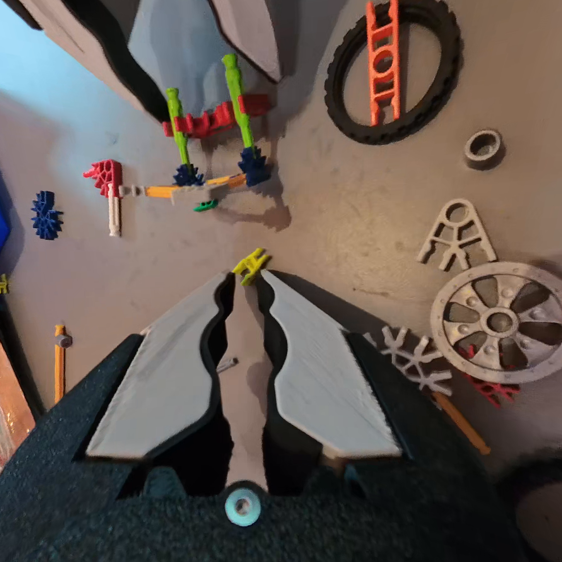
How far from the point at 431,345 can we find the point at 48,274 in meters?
0.283

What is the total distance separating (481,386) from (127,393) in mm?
114

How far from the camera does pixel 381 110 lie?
0.129 metres

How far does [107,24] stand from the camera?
12.9 centimetres

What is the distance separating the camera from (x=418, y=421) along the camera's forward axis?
70mm

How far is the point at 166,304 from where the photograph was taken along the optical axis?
184 millimetres

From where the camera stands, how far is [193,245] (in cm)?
17.3

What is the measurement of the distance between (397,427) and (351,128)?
107 mm

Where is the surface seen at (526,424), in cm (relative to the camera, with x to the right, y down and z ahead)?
(8.1, 4.9, 11.0)

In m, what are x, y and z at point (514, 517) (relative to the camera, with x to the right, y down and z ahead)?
(0.079, 0.082, 0.109)

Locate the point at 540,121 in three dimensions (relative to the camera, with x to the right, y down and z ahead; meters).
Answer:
(0.078, -0.048, 0.110)

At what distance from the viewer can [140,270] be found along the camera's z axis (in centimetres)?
19.3

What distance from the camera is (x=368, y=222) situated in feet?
0.434

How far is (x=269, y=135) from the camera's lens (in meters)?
0.151

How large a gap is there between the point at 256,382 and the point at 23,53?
0.320 meters

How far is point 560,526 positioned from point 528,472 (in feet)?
0.066

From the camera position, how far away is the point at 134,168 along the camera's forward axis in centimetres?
19.3

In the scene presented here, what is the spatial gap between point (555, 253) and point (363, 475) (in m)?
0.096
